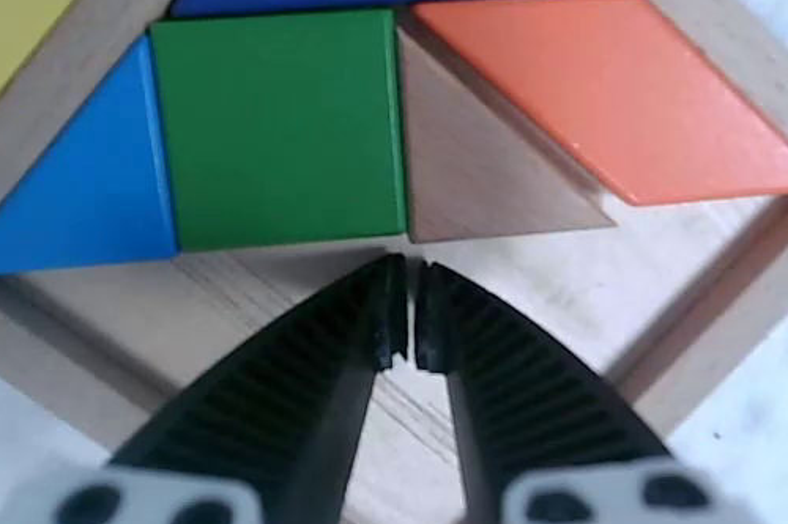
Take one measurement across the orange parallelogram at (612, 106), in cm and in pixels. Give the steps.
Real size ≈ 2.6 cm
Opposite edges: (571, 153), (679, 32)
Size in the image = √((679 - 571)² + (153 - 32)²) = 162 px
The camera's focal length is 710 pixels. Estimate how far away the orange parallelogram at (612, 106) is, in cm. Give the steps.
Distance from the camera = focal length · real size / size in the image = 710 · 2.6 / 162 = 11.4 cm
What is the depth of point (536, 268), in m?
0.127
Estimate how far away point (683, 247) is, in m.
0.129
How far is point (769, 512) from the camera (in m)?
0.143
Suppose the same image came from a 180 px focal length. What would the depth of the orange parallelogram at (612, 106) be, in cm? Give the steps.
Distance from the camera = focal length · real size / size in the image = 180 · 2.6 / 162 = 2.9 cm
